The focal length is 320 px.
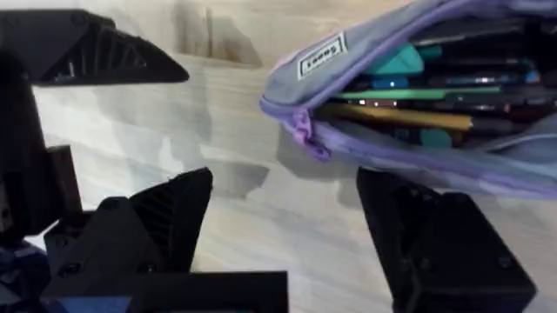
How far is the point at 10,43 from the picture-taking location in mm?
178

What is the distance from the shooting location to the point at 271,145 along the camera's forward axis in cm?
31.6

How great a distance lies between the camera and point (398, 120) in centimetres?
22.8

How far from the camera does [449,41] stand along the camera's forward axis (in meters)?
0.205

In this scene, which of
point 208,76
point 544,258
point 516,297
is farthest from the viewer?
point 208,76

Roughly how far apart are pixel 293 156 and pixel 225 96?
0.092 metres

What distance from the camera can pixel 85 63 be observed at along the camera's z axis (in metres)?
0.189

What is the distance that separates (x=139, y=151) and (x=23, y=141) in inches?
7.54

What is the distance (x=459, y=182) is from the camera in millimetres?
181

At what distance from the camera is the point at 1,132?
194 mm

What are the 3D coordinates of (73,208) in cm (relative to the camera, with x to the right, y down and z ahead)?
(-15.5, 4.2, 23.7)

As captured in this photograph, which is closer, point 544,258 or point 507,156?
point 507,156

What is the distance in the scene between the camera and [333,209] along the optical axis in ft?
1.000

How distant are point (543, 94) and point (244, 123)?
23.6 cm

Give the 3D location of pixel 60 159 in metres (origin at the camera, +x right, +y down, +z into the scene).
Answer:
(-0.161, 0.006, 0.231)

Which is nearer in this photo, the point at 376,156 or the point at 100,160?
the point at 376,156

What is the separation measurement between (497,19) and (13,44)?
28.3 cm

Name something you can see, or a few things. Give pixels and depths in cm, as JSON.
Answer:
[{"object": "yellow-orange pen", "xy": [400, 117], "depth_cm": 22.6}, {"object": "bag", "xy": [365, 52], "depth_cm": 16.9}]
